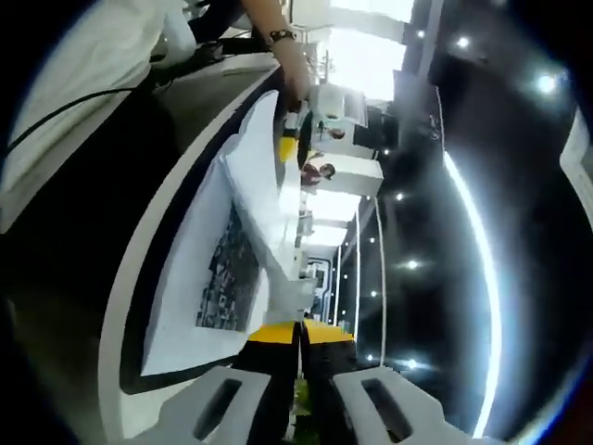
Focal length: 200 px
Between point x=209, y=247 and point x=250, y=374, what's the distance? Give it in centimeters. About 12.4cm
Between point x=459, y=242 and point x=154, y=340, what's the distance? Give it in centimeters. About 303.1cm
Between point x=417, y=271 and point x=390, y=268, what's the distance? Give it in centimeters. About 96.7cm
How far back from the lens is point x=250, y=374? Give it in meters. About 0.055m
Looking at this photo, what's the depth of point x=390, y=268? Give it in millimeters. About 3965mm
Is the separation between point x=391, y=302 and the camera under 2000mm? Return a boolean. False
